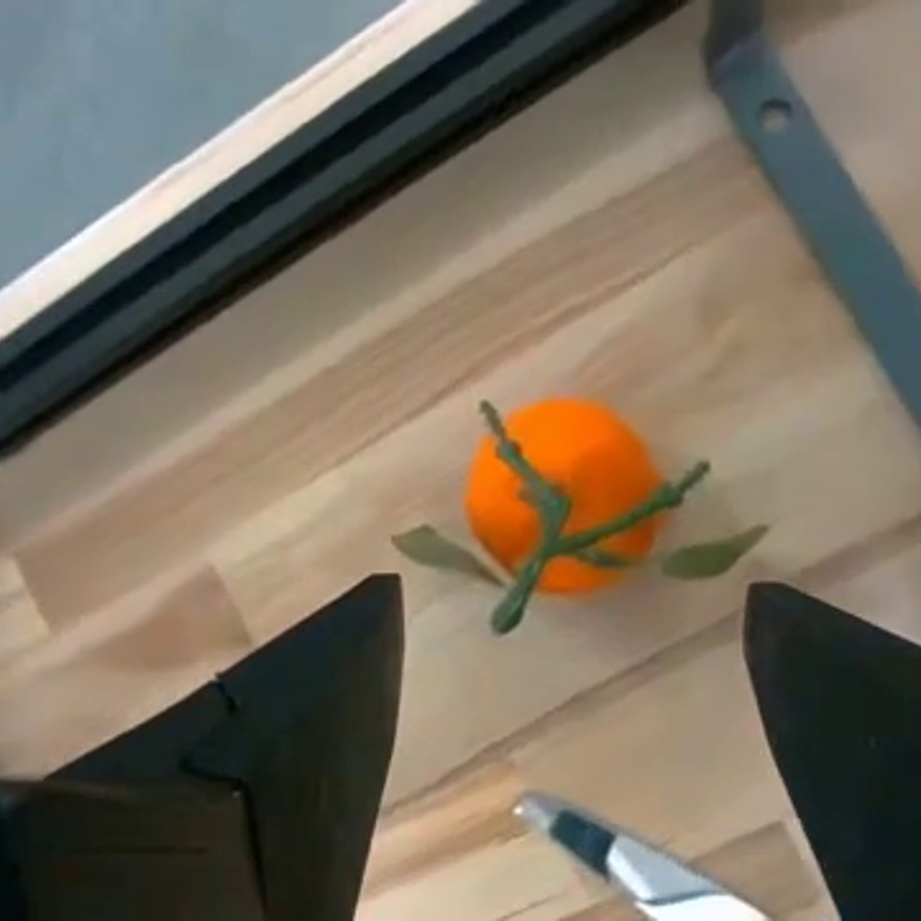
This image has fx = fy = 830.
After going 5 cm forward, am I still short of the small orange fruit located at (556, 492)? yes
